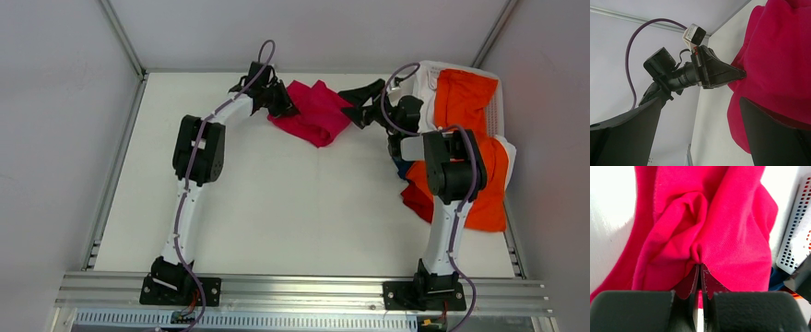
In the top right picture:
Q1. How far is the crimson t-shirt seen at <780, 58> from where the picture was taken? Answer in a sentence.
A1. I'd estimate 0.214 m.

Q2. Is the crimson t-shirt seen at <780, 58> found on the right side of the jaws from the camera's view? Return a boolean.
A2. true

